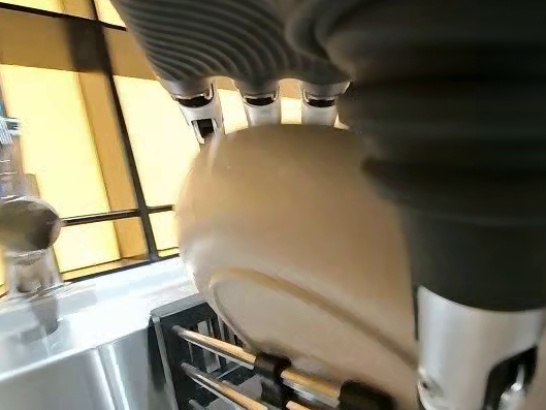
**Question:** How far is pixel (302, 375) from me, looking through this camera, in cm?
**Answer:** 16.8 centimetres.

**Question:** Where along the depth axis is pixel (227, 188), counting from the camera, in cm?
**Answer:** Approximately 12.6 centimetres.

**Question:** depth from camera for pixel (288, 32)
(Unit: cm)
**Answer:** It's roughly 6.8 centimetres from the lens.

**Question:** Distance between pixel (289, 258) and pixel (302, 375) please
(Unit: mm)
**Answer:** About 88 millimetres apart.

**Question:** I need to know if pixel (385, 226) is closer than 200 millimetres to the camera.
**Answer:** yes

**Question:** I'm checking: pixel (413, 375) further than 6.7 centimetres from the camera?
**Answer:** yes

